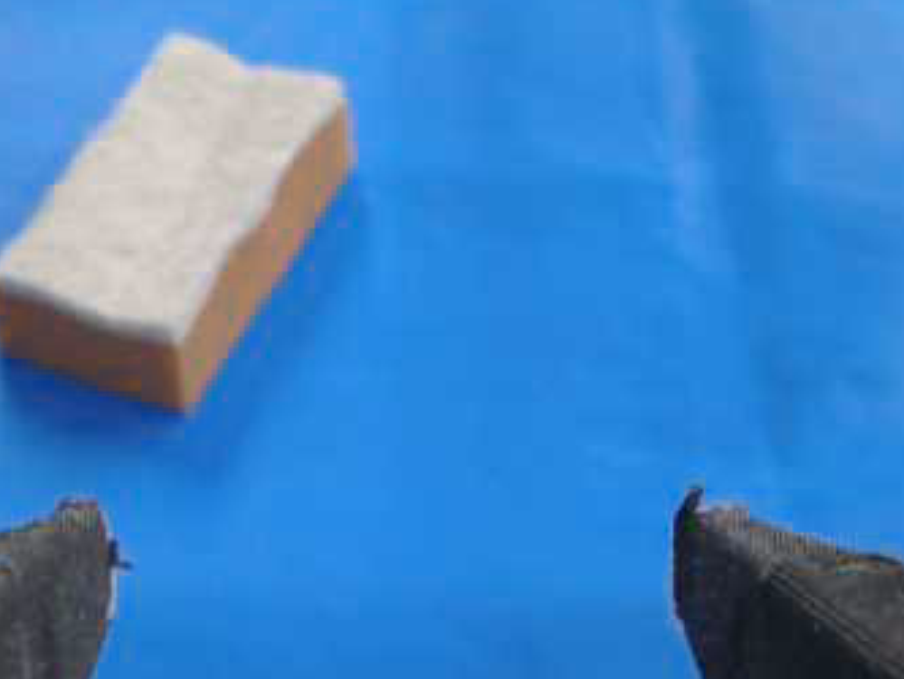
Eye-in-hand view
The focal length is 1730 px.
**In this image, is the sponge located at 175,218 narrower than 1.8 inches? Return a boolean.**
false

**Where along the depth axis is the sponge located at 175,218, counting from the camera?**
Roughly 17.3 inches.

